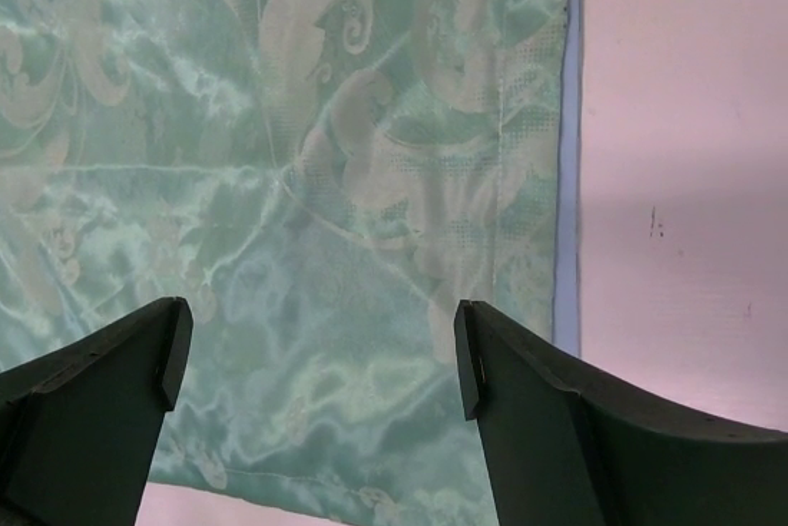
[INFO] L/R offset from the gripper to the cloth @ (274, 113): Left: 1.3in.
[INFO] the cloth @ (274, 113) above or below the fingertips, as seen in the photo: Above.
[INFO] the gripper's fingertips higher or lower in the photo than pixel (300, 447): Higher.
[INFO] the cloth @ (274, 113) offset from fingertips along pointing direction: 6.9in.
